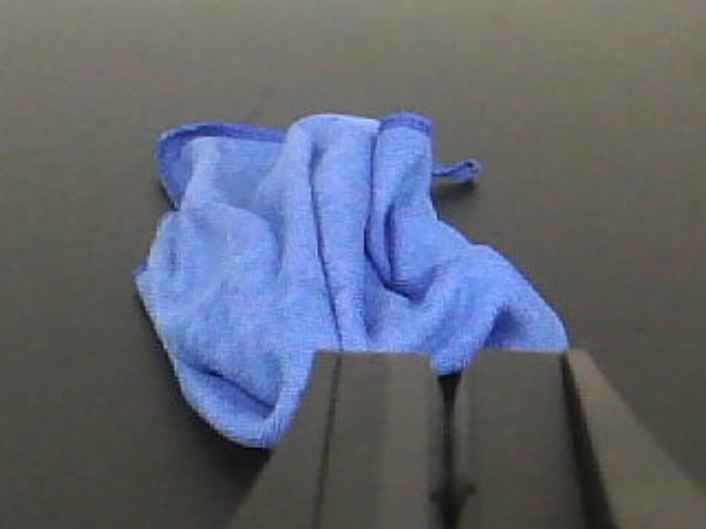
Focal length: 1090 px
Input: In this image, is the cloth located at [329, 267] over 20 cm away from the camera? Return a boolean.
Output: True
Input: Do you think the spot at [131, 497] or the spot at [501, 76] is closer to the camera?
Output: The spot at [131, 497].
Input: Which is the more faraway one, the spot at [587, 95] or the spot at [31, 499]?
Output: The spot at [587, 95].
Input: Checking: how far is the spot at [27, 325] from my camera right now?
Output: 38.8 cm.
